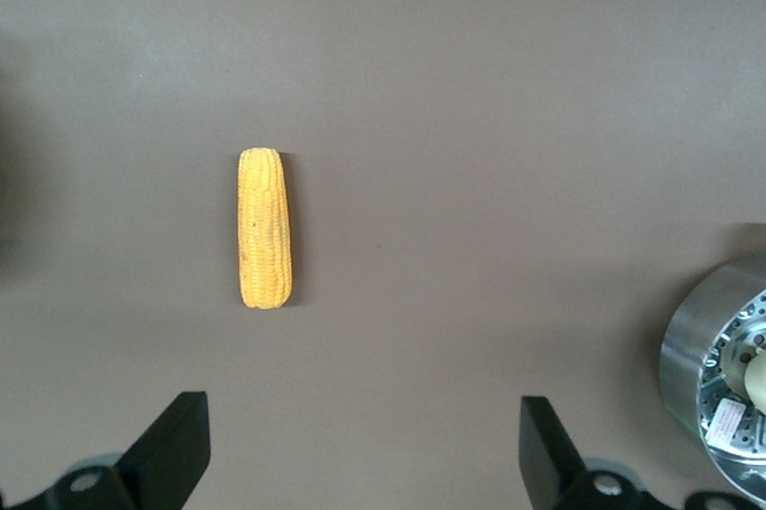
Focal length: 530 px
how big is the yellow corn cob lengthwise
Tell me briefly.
Estimated 0.15 metres.
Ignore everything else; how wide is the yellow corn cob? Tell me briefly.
Around 0.04 metres, I'd say.
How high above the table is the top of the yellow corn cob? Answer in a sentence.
Its top is 0.05 metres up.
